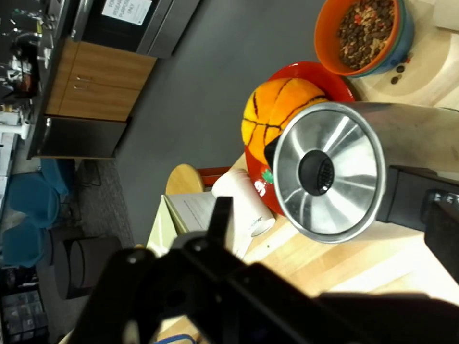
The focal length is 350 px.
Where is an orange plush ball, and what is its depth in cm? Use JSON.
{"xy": [282, 96], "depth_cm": 50.7}
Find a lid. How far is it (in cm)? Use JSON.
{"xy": [329, 176], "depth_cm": 28.3}
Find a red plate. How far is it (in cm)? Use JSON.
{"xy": [308, 70], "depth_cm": 56.4}
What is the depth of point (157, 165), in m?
3.442
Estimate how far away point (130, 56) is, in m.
3.264
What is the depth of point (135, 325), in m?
0.087
